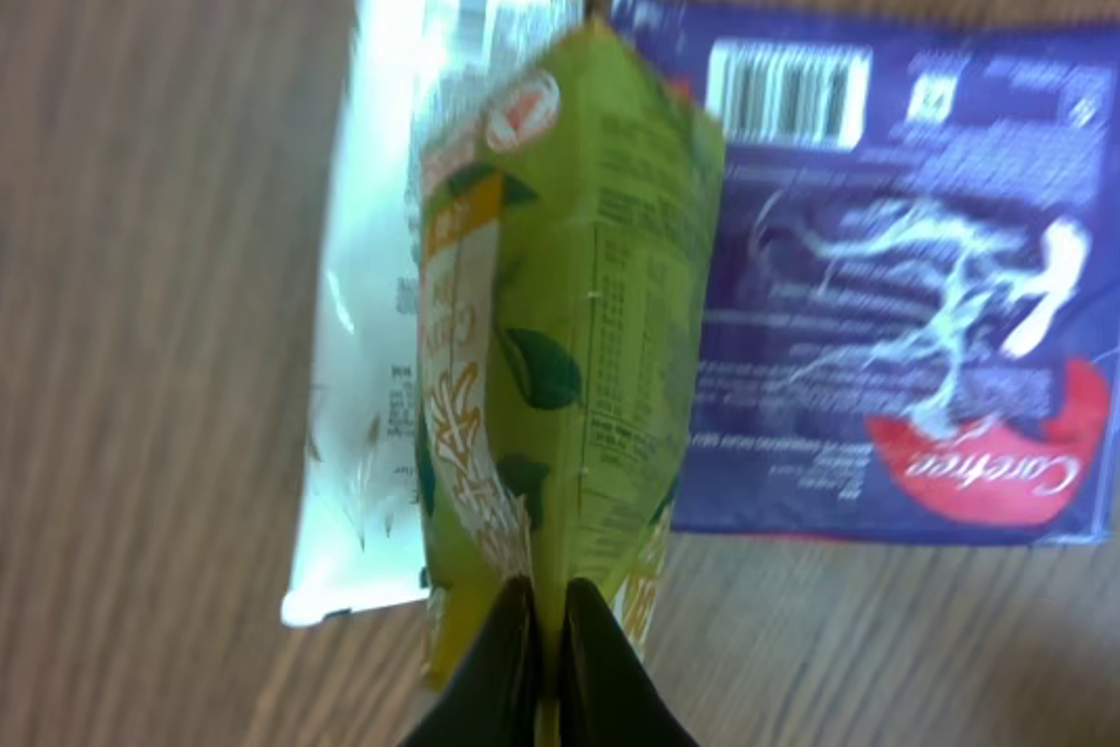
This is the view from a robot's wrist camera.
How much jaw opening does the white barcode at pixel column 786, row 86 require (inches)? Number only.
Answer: 1.1
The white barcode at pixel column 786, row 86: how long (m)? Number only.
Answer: 0.044
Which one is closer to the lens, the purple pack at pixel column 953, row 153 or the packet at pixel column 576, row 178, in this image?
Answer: packet
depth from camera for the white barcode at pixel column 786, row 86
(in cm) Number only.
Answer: 18.5
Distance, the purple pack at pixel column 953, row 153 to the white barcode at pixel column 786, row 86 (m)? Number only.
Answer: 0.052
